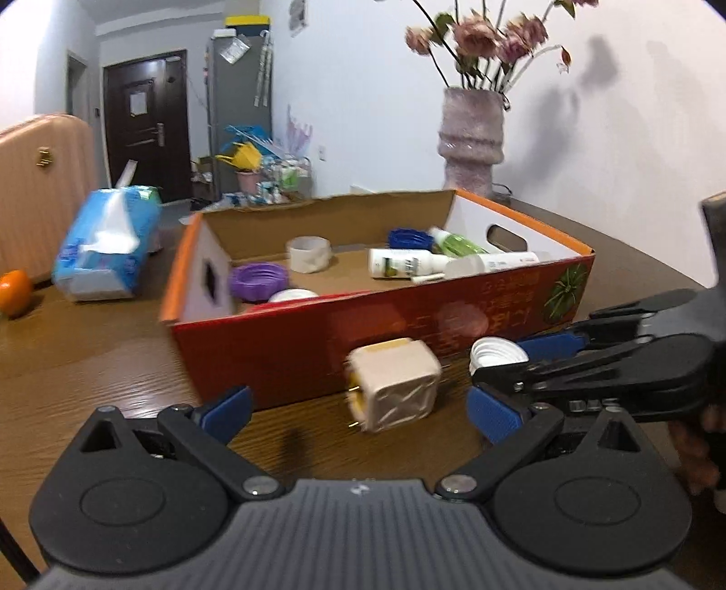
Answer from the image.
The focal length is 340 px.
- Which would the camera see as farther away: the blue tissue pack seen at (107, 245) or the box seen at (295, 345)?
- the blue tissue pack
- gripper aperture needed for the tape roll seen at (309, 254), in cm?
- 5.1 cm
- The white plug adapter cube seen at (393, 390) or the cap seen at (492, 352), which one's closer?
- the white plug adapter cube
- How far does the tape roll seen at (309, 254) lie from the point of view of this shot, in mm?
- 343 mm
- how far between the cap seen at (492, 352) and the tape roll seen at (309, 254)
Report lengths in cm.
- 20.9 cm
